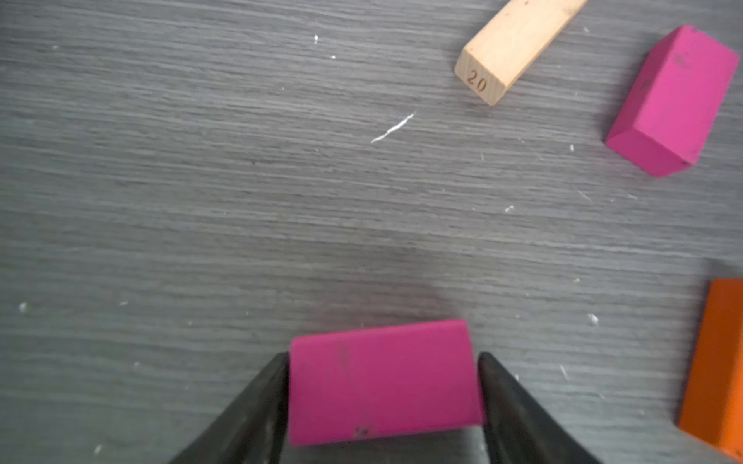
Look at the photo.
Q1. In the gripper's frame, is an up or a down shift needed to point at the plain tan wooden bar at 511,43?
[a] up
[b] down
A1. a

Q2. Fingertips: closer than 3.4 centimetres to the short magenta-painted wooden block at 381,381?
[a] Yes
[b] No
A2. a

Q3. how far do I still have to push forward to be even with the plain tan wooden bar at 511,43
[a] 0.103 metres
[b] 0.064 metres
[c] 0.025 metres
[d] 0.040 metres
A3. b

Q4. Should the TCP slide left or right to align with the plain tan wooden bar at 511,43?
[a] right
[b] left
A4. a

